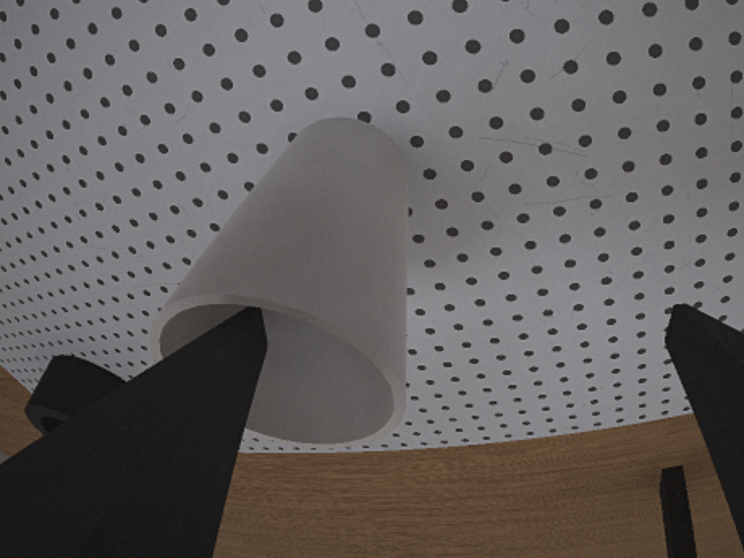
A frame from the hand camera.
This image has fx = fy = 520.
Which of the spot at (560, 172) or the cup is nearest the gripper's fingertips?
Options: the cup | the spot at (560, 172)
the cup
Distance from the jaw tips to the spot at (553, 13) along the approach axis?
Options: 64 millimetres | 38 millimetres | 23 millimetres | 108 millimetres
64 millimetres
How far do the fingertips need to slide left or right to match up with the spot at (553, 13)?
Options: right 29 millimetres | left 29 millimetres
right 29 millimetres
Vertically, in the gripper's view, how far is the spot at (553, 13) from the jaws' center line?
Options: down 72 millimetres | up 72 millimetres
up 72 millimetres
